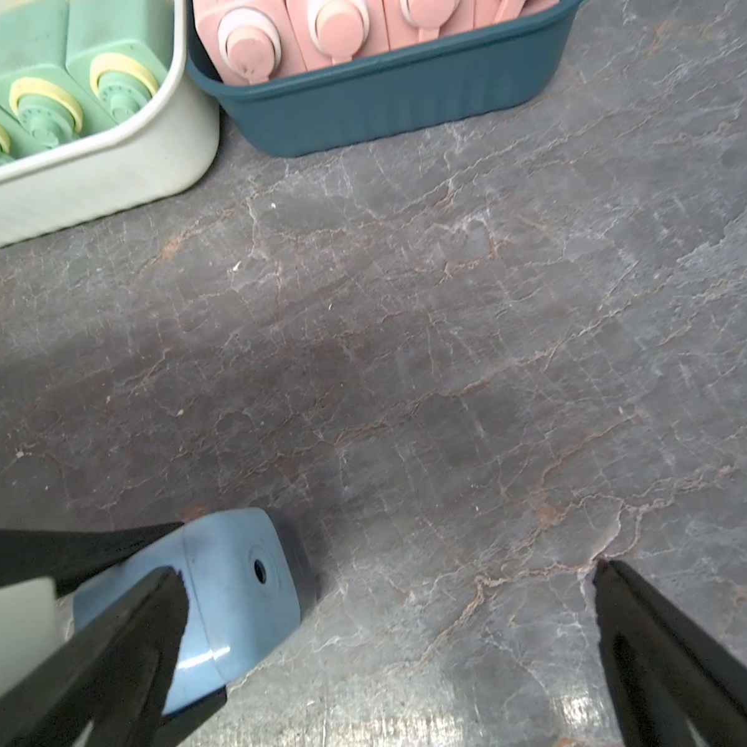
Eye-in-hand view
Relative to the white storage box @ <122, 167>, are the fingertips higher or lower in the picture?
Lower.
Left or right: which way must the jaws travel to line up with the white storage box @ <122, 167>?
Left.
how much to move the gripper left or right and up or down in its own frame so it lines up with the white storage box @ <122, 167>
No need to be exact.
Left: 0.17 metres / up: 0.07 metres.
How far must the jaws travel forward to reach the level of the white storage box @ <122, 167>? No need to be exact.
Around 0.23 metres.
